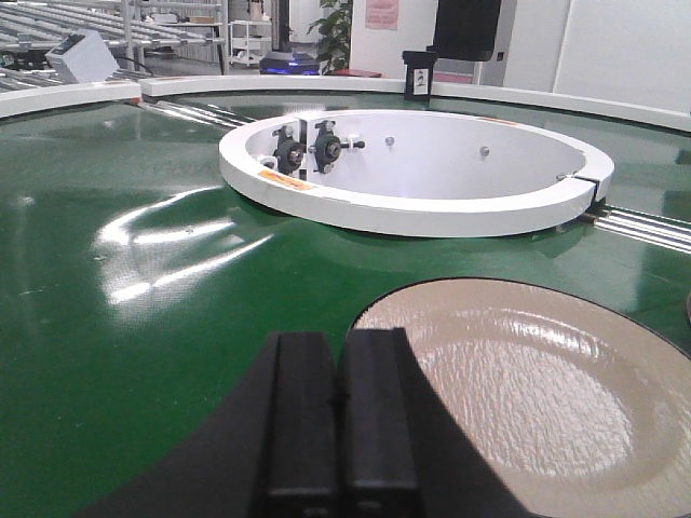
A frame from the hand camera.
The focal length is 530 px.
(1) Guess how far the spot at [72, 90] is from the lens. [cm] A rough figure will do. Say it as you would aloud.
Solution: One hundred twelve centimetres
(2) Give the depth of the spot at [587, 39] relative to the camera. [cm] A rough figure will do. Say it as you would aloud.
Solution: Two hundred ninety-six centimetres
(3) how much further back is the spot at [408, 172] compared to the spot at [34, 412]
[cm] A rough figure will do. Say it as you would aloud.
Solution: Seventy-eight centimetres
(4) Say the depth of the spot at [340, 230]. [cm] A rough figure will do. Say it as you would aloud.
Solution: Fifty-nine centimetres
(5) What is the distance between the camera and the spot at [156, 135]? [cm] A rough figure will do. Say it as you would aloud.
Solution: Ninety-five centimetres
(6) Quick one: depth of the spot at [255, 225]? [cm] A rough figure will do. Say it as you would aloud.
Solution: Sixty centimetres
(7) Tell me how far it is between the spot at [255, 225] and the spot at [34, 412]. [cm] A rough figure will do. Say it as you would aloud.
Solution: Thirty-two centimetres
